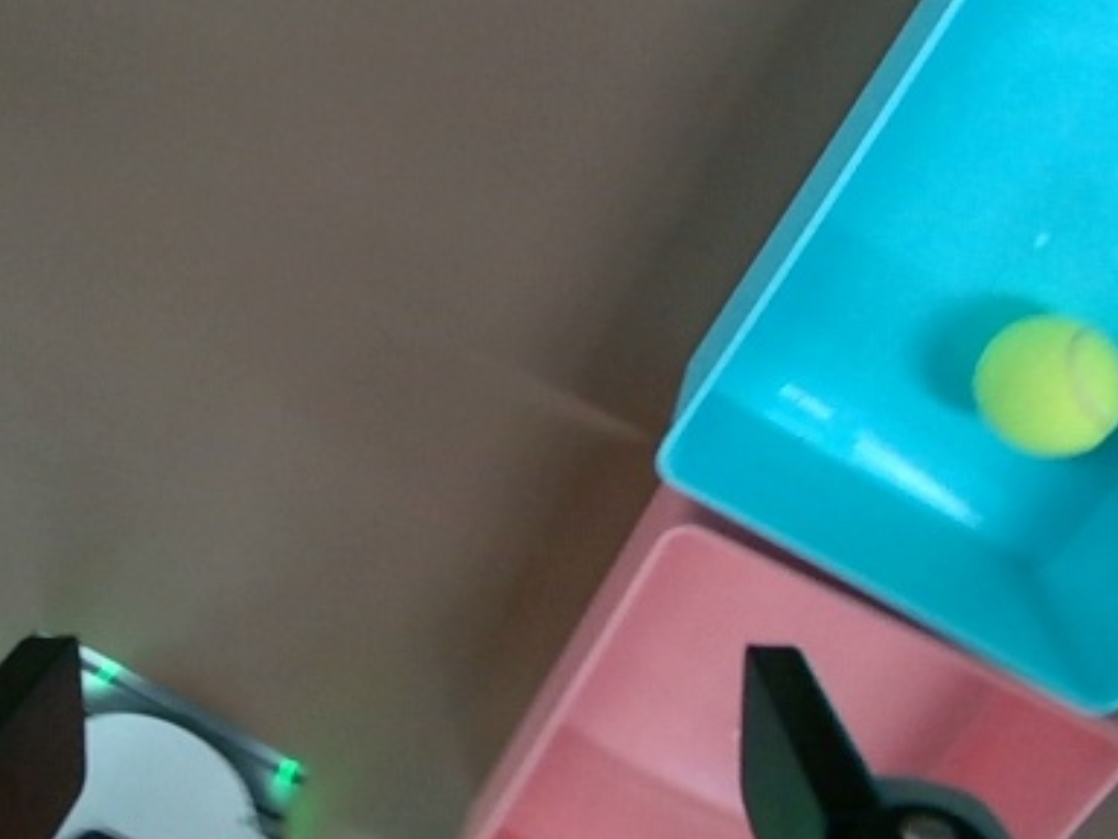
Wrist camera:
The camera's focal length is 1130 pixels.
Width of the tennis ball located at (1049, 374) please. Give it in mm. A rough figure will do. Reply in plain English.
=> About 65 millimetres.
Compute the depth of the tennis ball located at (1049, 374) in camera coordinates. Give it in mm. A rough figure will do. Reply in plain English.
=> Its depth is about 516 millimetres.
